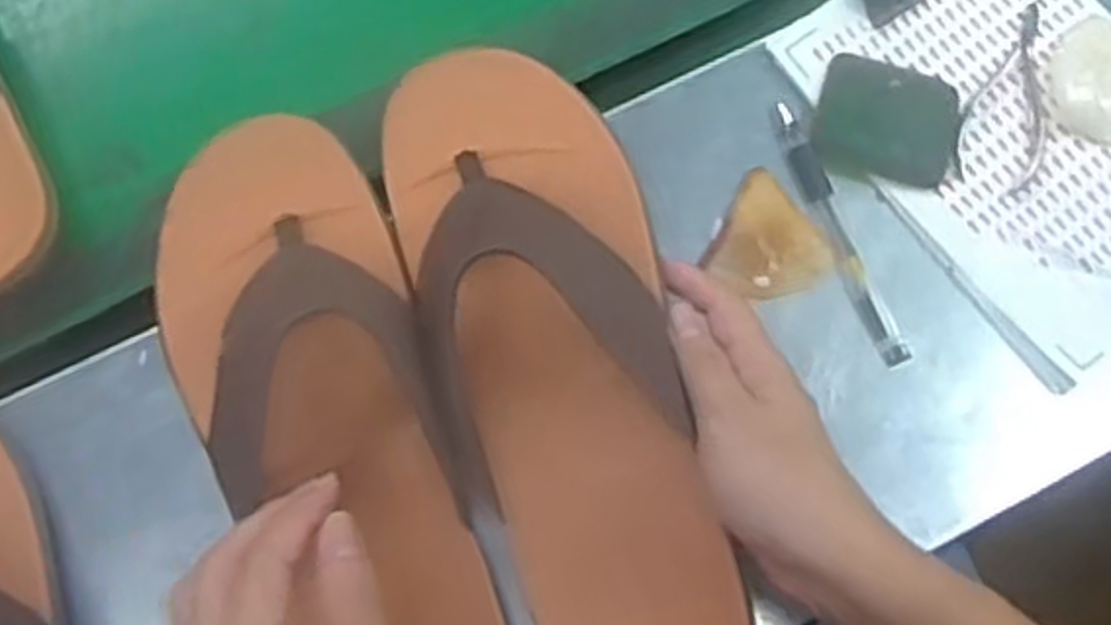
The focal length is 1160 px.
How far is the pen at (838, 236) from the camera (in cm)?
55.2
